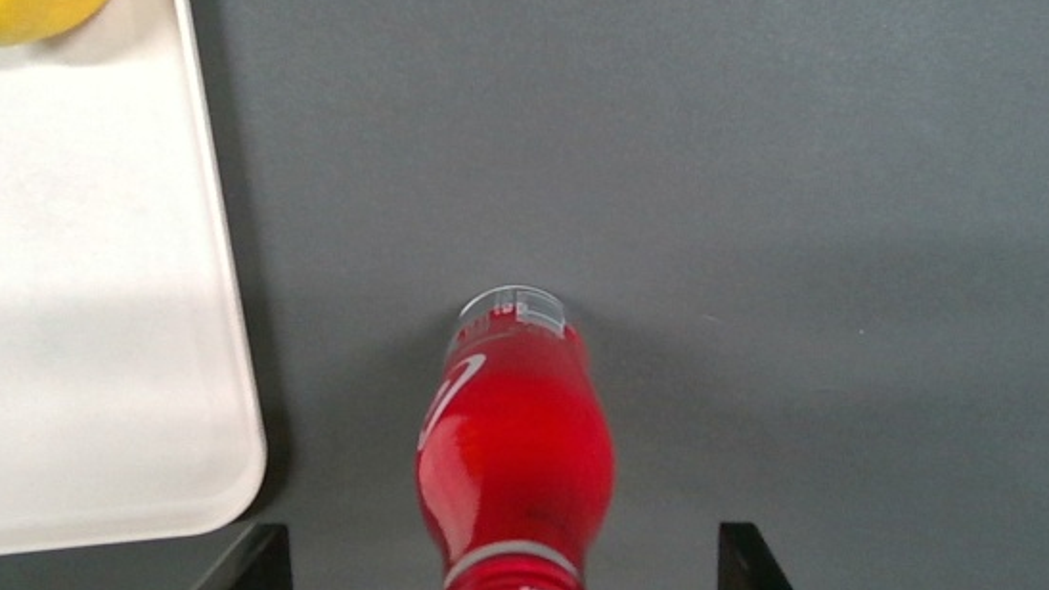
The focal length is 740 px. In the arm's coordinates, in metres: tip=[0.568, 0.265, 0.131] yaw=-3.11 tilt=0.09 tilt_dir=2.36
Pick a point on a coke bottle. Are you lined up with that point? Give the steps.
Coke bottle: pixel (513, 514)
Going straight down, the gripper lands at: (496, 538)
Offset right in the image ≈ 0.004 m
Offset up in the image ≈ 0.011 m
Image right, in the arm's axes = (cos(yaw), sin(yaw)) = (cos(-3.11), sin(-3.11)) = (-1.000, -0.032)
Image up, in the arm's axes = (-sin(yaw), cos(yaw)) = (0.032, -1.000)
Move = offset right × image right + offset up × image up = 0.004 × (-1.000, -0.032) + 0.011 × (0.032, -1.000) = (-0.004, -0.011) m
Target = tip + move = (0.568, 0.265) + (-0.004, -0.011) = (0.564, 0.254) m
Distance to move = √((-0.004)² + (-0.011)²) = 0.012 m
Lined up (within 0.02 m)? 0.012 < 0.02, so yes
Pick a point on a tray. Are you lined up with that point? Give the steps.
Tray: pixel (58, 301)
Going straight down, the gripper lands at: (496, 538)
Offset right in the image ≈ -0.164 m
Offset up in the image ≈ 0.027 m
Image right, in the arm's axes = (cos(yaw), sin(yaw)) = (cos(-3.11), sin(-3.11)) = (-1.000, -0.032)
Image up, in the arm's axes = (-sin(yaw), cos(yaw)) = (0.032, -1.000)
Move = offset right × image right + offset up × image up = -0.164 × (-1.000, -0.032) + 0.027 × (0.032, -1.000) = (0.165, -0.022) m
Target = tip + move = (0.568, 0.265) + (0.165, -0.022) = (0.733, 0.243) m
Distance to move = √(0.165² + (-0.022)²) = 0.166 m
Lined up (within 0.02 m)? 0.166 ≥ 0.02, so no
